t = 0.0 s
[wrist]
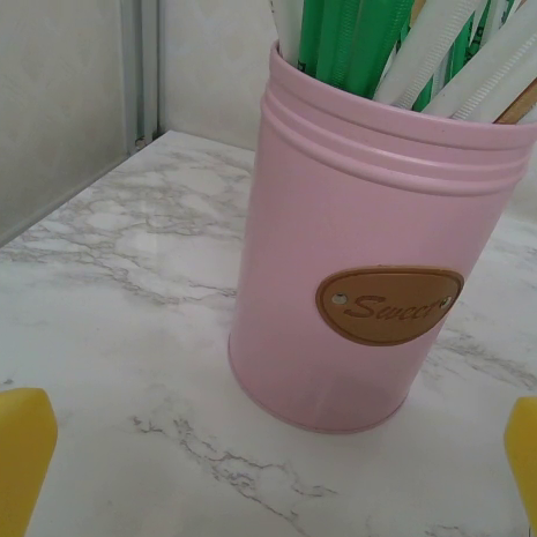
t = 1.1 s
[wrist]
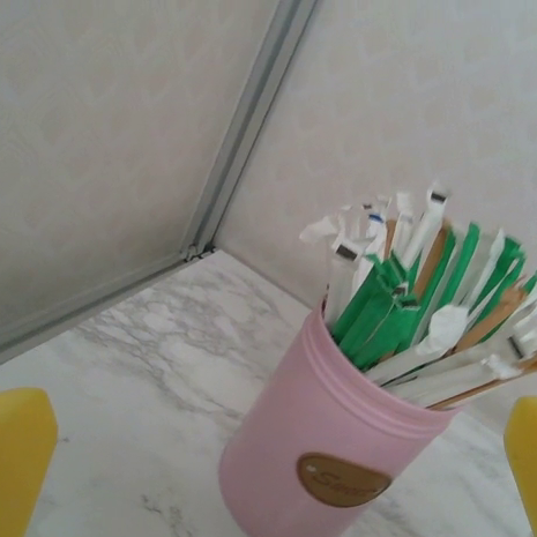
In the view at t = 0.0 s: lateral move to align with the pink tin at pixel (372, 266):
31 mm right
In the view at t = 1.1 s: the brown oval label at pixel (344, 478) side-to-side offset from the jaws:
36 mm right
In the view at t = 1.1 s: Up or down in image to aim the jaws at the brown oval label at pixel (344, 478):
down
